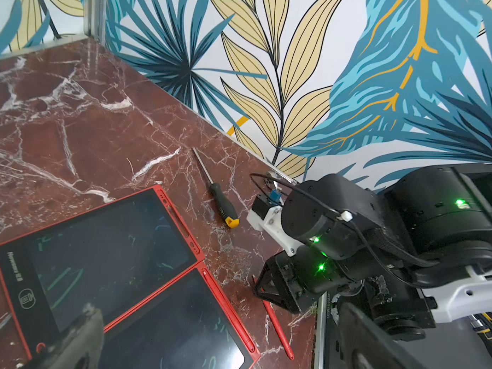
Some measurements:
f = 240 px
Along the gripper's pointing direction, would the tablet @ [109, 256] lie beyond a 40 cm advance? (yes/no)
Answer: No
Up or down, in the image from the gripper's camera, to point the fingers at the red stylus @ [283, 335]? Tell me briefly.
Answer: Nudge it down.
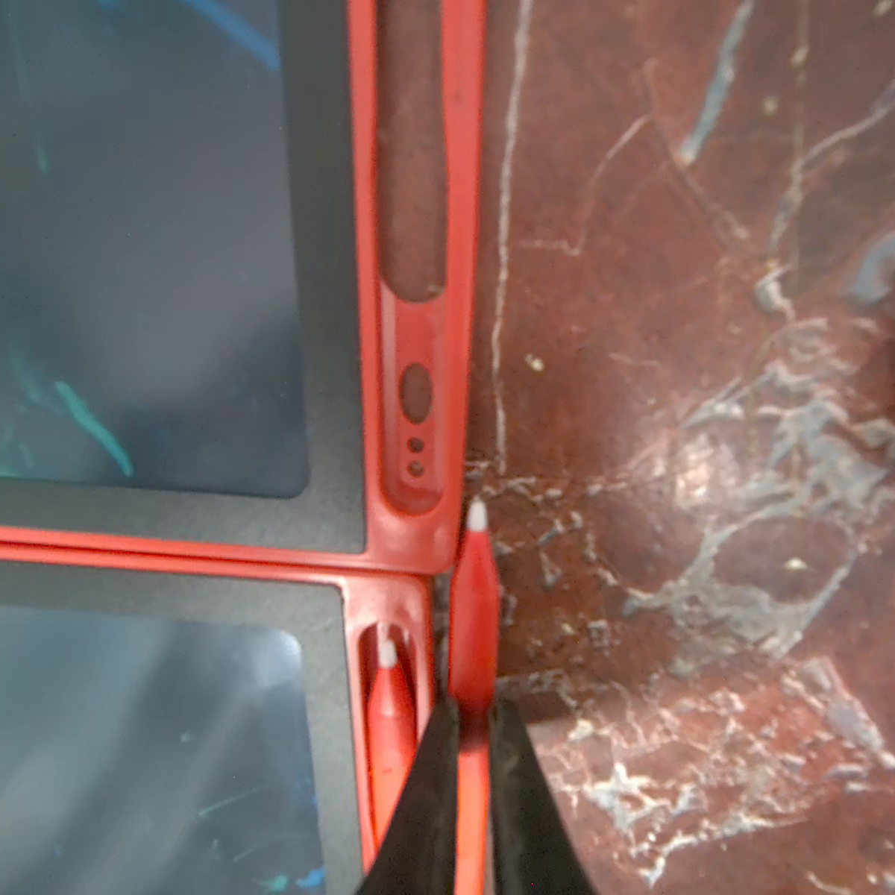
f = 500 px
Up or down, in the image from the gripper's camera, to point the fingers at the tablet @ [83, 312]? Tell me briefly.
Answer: Nudge it up.
